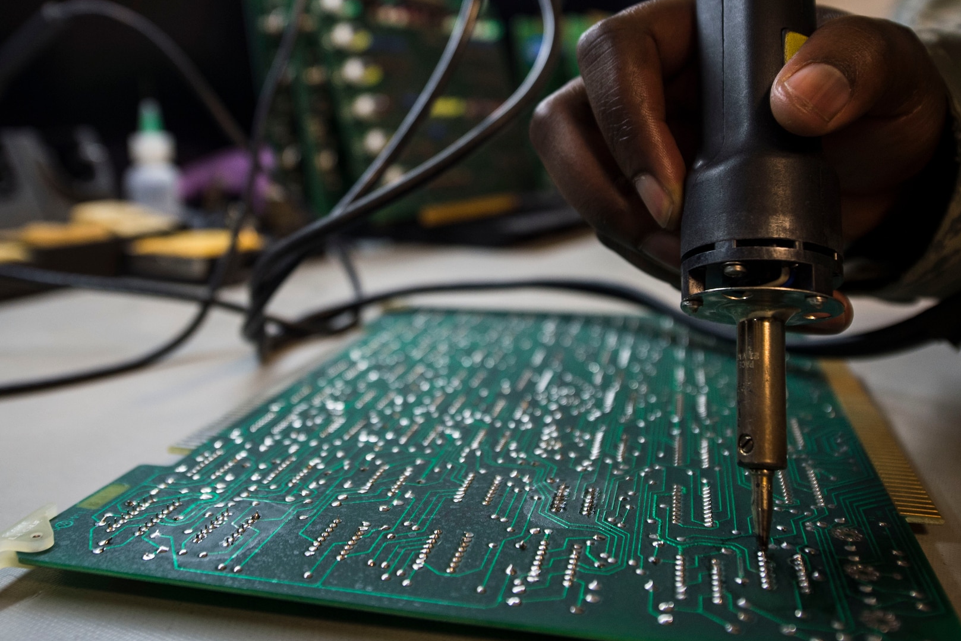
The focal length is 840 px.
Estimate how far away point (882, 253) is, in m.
0.289
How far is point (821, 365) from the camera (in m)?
0.338
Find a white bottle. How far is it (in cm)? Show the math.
Pixel: (152, 164)
Endpoints: (145, 99), (159, 211)
Size in pixels = √((159 − 145)² + (211 − 99)²) = 113 px
True size ≈ 8.3 cm
Distance = focal length × true size / size in pixels = 840 × 8.3 / 113 = 61.7 cm
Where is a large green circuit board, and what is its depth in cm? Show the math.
Pixel: (541, 503)
Endpoints: (70, 510), (911, 539)
Size in pixels = √((911 − 70)² + (539 − 510)²) = 841 px
True size ≈ 22.3 cm
Distance = focal length × true size / size in pixels = 840 × 22.3 / 841 = 22.3 cm
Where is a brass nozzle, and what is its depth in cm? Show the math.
Pixel: (761, 414)
Endpoints: (761, 319), (763, 547)
Size in pixels = √((763 − 761)² + (547 − 319)²) = 228 px
True size ≈ 5.1 cm
Distance = focal length × true size / size in pixels = 840 × 5.1 / 228 = 18.8 cm
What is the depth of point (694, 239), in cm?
19.0
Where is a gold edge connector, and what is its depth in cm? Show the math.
Pixel: (882, 447)
Endpoints: (829, 361), (927, 523)
Size in pixels = √((927 − 829)² + (523 − 361)²) = 189 px
True size ≈ 5.8 cm
Distance = focal length × true size / size in pixels = 840 × 5.8 / 189 = 25.8 cm
